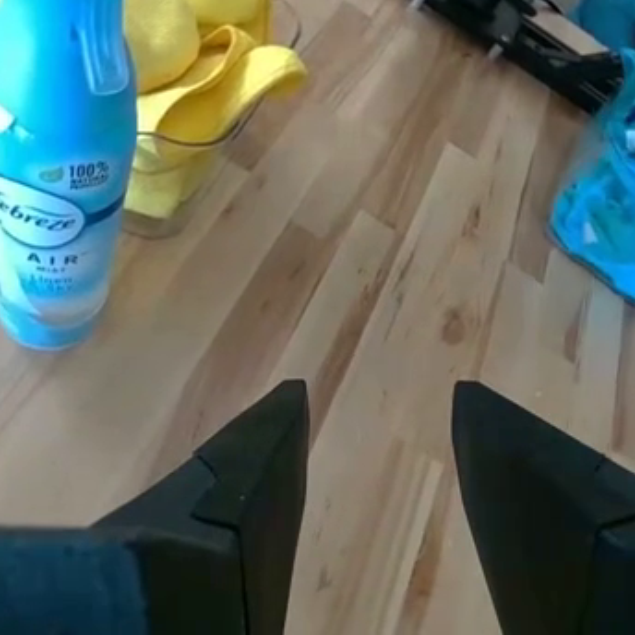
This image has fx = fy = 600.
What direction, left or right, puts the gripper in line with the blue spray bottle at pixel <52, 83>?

left

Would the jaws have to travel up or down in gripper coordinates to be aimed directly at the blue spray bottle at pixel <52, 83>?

up

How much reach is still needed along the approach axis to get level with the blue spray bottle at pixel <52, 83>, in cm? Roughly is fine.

10

